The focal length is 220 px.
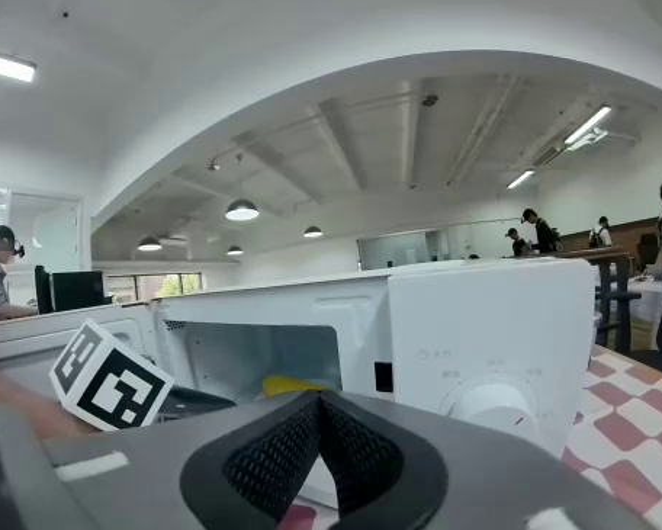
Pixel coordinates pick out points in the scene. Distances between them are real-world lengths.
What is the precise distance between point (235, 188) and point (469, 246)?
5355 millimetres

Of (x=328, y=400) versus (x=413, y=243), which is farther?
(x=413, y=243)

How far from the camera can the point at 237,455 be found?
0.05 meters

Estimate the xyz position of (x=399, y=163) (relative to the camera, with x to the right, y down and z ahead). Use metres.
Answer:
(1.429, -2.110, 4.269)

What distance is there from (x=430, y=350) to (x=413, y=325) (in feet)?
0.05

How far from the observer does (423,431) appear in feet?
0.21

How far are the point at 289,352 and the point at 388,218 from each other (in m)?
5.16

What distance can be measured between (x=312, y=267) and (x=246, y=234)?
1.98m

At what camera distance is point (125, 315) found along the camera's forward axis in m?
0.22

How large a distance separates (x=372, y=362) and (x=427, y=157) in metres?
4.87

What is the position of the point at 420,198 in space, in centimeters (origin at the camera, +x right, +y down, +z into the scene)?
(216.9, -163.4, 507.5)

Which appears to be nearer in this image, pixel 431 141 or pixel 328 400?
pixel 328 400

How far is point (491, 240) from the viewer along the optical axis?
4.66 meters

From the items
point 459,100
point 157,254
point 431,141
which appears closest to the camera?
point 459,100

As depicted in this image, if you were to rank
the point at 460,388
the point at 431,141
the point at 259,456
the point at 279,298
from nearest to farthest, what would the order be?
the point at 259,456, the point at 460,388, the point at 279,298, the point at 431,141

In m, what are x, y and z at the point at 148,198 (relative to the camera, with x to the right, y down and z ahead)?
(-3.520, -1.348, 3.448)

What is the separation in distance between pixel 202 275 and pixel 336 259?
353.2cm

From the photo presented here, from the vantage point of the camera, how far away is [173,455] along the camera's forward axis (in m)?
0.04

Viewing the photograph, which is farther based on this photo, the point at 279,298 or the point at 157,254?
the point at 157,254

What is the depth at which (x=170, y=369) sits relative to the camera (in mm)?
257

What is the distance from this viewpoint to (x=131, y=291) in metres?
4.36

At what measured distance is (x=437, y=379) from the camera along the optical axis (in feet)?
0.29

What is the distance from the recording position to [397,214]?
5198 millimetres
